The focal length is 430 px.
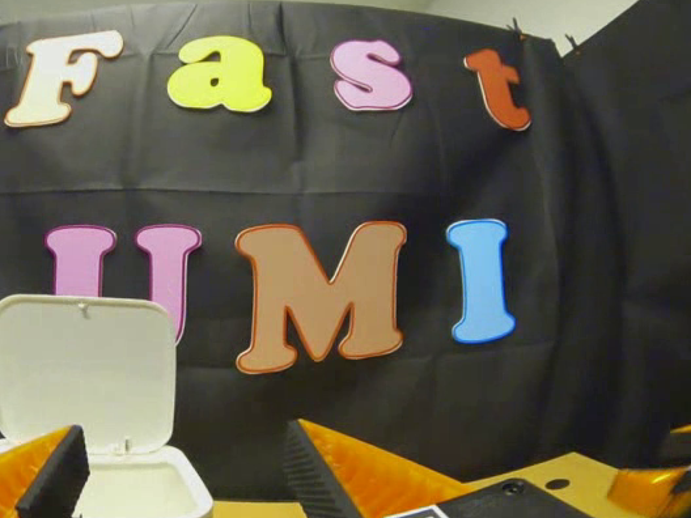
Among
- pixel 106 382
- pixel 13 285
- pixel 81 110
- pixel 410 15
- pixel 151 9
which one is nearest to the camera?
pixel 106 382

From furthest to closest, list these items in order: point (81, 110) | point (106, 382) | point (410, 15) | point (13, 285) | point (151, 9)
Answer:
point (410, 15) > point (151, 9) > point (81, 110) > point (13, 285) > point (106, 382)

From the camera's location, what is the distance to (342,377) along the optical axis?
776mm

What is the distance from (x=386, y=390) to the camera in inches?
31.37

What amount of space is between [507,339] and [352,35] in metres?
0.864

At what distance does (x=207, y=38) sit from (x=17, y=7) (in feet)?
5.575

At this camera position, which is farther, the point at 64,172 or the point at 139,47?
the point at 139,47

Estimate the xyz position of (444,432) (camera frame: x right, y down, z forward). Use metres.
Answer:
(0.246, 0.414, 0.821)

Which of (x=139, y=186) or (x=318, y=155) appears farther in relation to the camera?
(x=318, y=155)

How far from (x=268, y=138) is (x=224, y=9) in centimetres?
45.3

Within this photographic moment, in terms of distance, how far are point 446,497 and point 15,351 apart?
1.267ft

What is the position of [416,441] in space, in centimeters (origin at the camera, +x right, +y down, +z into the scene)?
(18.4, 42.7, 80.4)

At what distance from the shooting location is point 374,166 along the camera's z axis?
843 mm

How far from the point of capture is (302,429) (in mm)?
142

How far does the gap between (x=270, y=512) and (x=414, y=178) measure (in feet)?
2.583

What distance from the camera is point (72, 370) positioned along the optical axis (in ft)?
1.061

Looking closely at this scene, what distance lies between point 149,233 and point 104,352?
0.418m

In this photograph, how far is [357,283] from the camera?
802 mm

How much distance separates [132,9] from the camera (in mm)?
786

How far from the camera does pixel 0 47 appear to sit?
0.656 meters

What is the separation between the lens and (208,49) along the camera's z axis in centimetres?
80.9

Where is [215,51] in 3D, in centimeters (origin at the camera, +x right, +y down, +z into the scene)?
(-26.4, -54.4, 81.2)

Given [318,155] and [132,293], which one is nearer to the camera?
[132,293]
